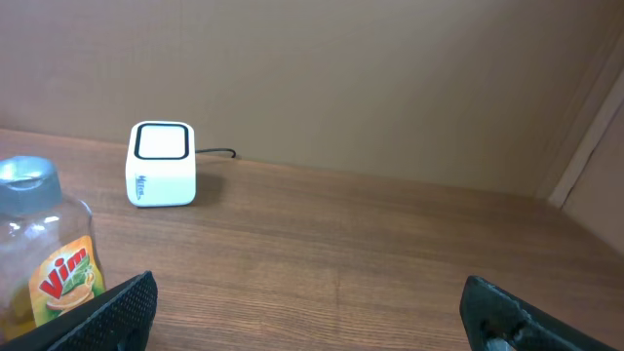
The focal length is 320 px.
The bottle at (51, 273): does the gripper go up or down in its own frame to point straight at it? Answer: Down.
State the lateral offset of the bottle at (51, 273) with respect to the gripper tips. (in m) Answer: Left 0.164m.
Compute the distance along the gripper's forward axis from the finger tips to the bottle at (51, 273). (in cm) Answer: 8.2cm.
